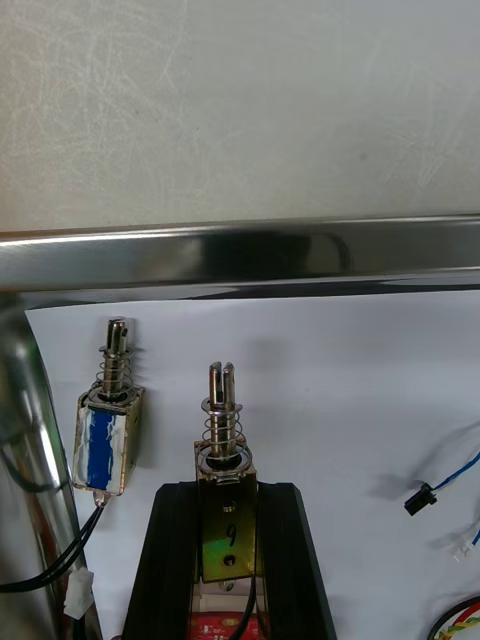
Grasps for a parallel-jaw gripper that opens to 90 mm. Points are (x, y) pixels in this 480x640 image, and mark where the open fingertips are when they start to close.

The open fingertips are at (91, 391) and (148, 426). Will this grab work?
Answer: No

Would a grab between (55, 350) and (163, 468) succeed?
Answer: Yes

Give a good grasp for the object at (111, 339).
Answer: [[47, 395], [177, 404]]

